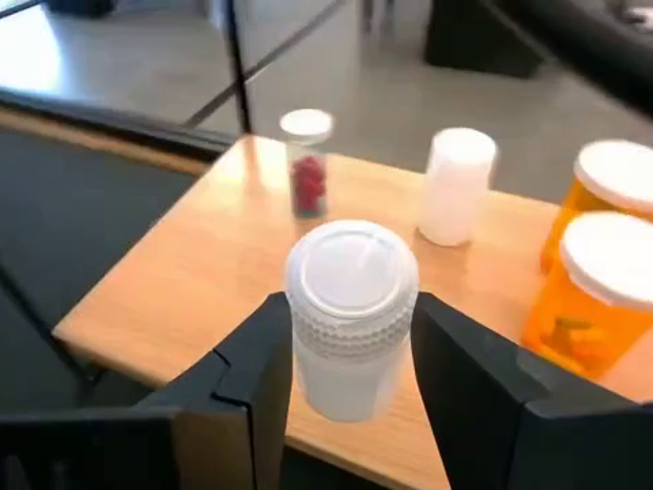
How wide do my fingers need to spread to hold the white bottle near (463, 157)? About 0.031 m
What's the end-to-end length of the white bottle near (463, 157)? About 0.064 m
Roughly how far is the white bottle near (463, 157) from the white cap near (629, 260) in the actual scene? About 0.090 m
